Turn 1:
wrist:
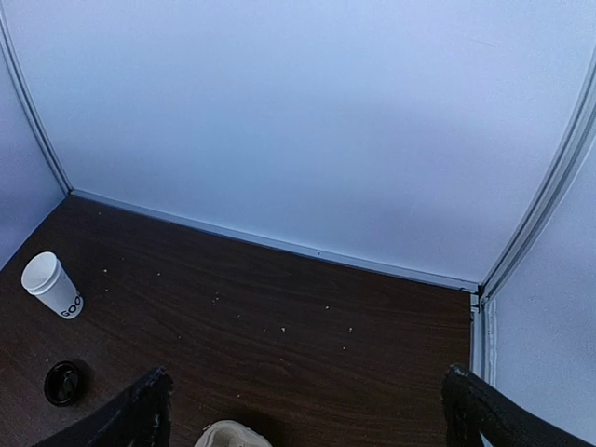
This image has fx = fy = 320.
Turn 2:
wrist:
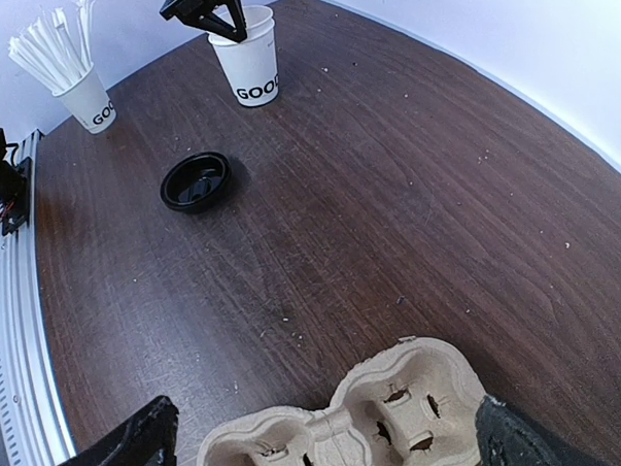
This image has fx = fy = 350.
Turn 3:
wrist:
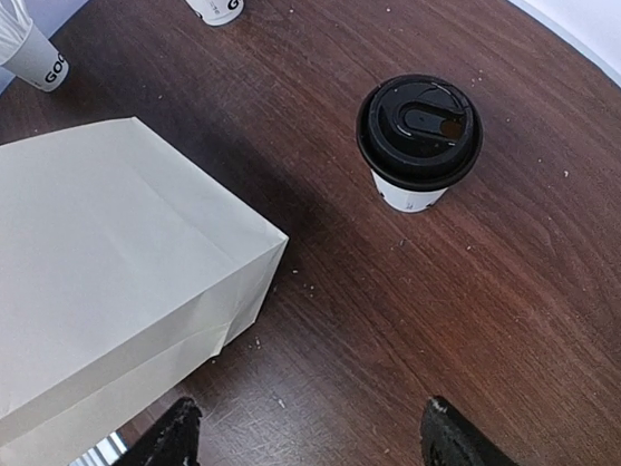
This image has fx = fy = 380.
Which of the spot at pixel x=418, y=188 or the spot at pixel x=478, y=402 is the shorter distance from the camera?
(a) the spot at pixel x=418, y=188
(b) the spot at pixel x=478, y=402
(a)

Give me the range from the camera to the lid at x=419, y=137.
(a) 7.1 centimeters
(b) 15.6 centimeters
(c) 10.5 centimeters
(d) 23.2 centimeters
(d)

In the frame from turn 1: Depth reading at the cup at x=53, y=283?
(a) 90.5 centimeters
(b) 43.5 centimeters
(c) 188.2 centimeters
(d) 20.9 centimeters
(b)

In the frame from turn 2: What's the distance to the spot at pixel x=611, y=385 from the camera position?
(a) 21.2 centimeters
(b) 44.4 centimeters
(a)

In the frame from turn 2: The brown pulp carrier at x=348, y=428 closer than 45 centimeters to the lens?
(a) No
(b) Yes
(b)

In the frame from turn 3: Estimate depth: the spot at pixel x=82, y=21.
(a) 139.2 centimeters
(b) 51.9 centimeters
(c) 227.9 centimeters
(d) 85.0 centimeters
(b)

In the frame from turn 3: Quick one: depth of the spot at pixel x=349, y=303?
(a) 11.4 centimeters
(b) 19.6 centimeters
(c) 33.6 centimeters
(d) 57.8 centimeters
(c)

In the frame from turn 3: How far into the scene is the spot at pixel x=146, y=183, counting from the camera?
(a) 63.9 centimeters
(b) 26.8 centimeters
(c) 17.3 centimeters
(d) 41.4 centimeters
(b)

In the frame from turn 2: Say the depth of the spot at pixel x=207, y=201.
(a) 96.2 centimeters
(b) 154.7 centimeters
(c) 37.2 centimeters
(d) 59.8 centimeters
(c)

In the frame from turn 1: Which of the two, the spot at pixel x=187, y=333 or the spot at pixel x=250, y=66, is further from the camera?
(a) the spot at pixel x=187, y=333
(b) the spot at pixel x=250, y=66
(a)

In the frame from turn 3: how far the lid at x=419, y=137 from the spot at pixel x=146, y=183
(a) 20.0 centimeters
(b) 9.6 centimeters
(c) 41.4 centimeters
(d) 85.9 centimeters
(a)

